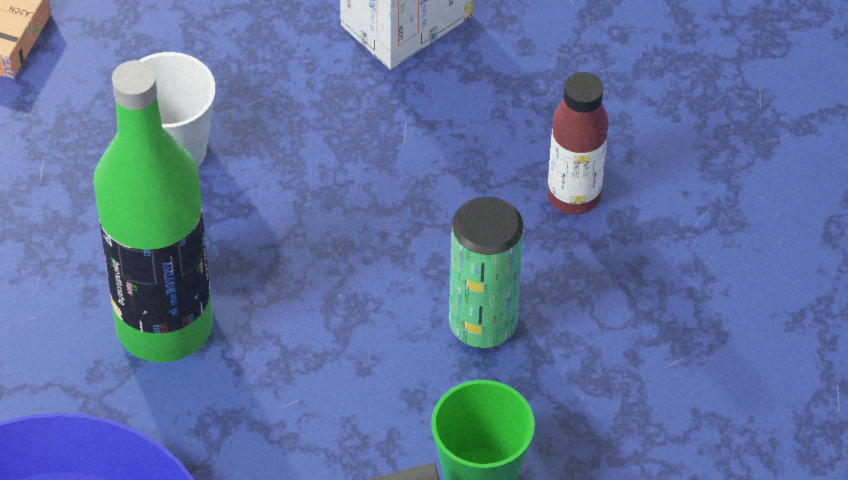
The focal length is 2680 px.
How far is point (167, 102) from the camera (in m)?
2.183
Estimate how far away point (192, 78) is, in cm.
215.8
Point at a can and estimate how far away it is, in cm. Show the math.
Pixel: (485, 271)
Edge pixels: (451, 270), (519, 274)
Span in the image = sqrt((519 - 451)**2 + (274 - 270)**2) = 68 px
Real span ~ 5.2 cm
Distance from the camera = focal length * real span / span in the image = 2680 * 5.2 / 68 = 204.9 cm
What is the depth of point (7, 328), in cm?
208.7
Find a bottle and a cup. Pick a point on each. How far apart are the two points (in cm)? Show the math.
Bottle: at (152, 227), depth ~ 192.7 cm
Cup: at (482, 431), depth ~ 200.9 cm
Difference across the image ~ 28.4 cm
Depth difference = 200.9 - 192.7 = 8.2 cm
Total distance = sqrt(difference across the image**2 + depth difference**2) = sqrt(28.4**2 + 8.2**2) = 29.6 cm
